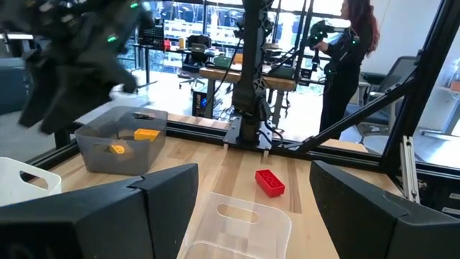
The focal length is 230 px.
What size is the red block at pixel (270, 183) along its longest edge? Around 0.068 metres long.
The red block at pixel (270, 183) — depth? The depth is 0.477 metres.
